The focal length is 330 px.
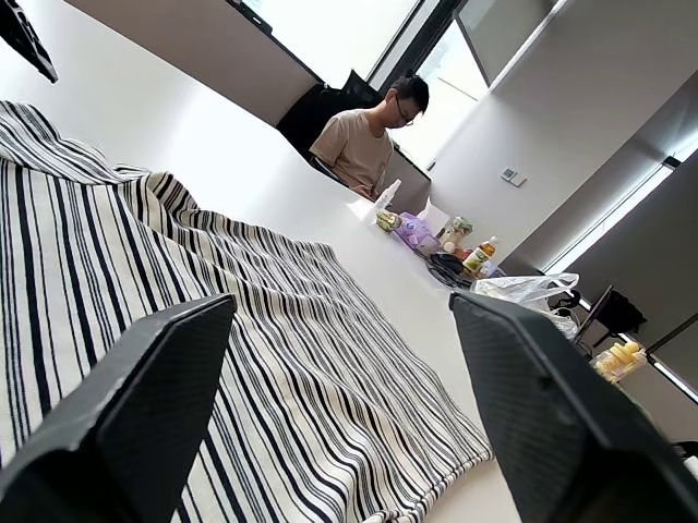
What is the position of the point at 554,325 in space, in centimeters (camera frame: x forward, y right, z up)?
(6.9, 4.4, -0.9)

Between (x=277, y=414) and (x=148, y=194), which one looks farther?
(x=148, y=194)

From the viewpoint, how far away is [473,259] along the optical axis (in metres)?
1.17

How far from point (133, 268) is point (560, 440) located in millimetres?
231

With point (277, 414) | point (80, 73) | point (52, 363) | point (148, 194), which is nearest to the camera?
point (52, 363)

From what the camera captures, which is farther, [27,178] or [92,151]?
[92,151]

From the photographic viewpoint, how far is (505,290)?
0.86 m

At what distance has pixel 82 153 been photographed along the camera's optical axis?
10.49 inches

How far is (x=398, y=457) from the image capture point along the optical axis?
234 mm

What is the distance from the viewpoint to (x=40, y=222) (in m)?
0.19

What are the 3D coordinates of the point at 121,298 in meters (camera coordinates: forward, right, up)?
(0.189, -0.128, -0.009)

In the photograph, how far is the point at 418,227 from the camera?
0.96 metres

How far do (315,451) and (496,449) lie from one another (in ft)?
0.46

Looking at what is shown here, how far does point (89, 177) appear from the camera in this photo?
0.801ft

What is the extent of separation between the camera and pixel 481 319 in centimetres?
8.2

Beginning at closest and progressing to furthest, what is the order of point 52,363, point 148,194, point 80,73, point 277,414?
1. point 52,363
2. point 277,414
3. point 148,194
4. point 80,73

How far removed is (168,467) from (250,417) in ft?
0.40

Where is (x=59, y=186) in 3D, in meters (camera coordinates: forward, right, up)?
(0.219, -0.191, 0.063)

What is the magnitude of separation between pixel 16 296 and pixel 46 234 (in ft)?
0.17

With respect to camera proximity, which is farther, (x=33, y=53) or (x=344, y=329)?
(x=344, y=329)

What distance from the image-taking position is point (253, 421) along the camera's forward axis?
182mm

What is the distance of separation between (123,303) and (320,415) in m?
0.13
